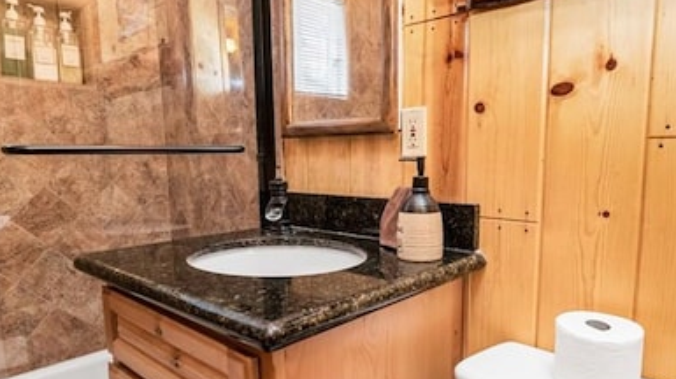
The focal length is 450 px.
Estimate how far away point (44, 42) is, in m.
1.603
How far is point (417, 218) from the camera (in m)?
0.882
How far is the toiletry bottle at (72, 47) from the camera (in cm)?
166.0
